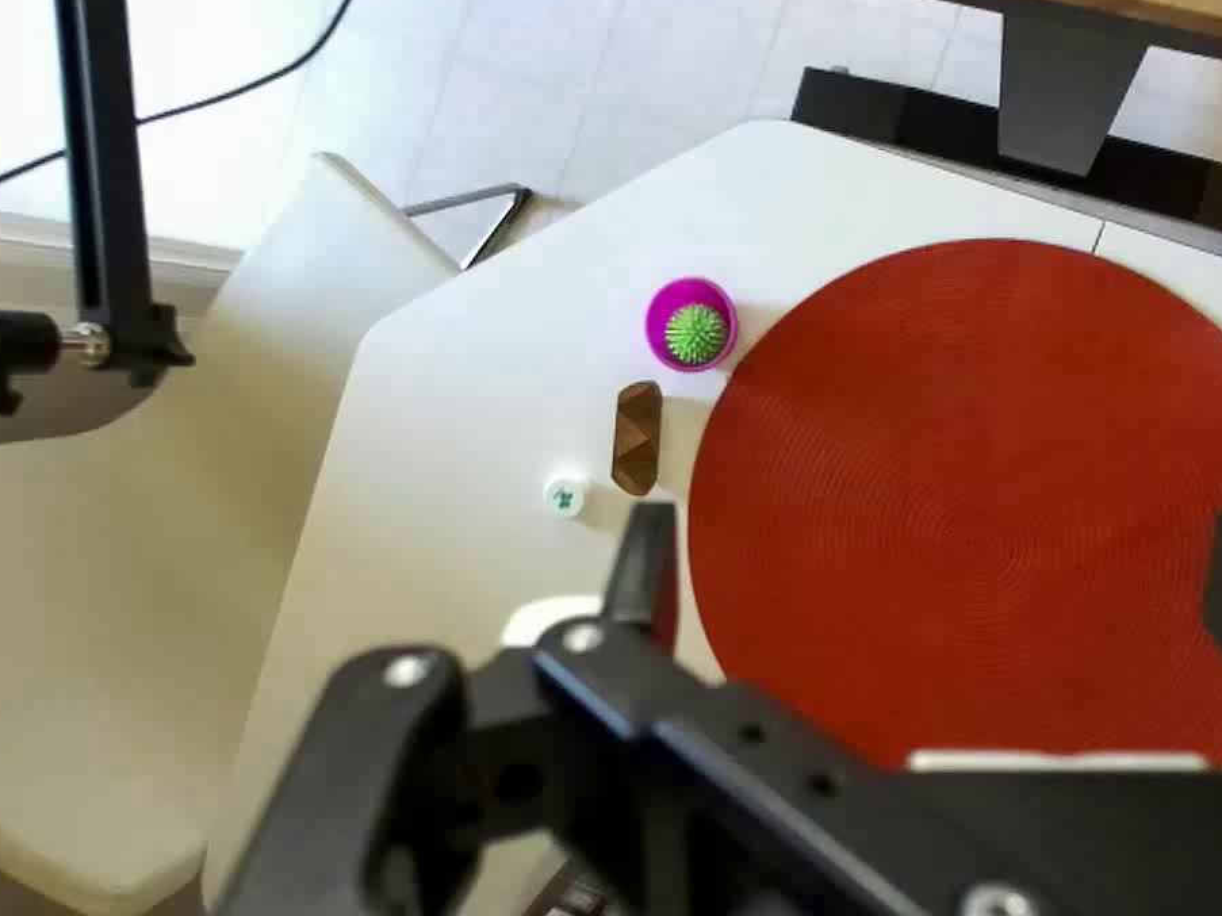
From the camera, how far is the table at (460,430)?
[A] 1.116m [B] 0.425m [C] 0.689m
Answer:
[C] 0.689m
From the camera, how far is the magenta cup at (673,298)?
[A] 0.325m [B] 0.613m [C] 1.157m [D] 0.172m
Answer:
[B] 0.613m
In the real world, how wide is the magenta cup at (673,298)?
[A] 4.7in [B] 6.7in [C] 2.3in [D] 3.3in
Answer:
[C] 2.3in
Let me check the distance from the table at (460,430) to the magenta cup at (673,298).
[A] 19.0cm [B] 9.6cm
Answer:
[A] 19.0cm
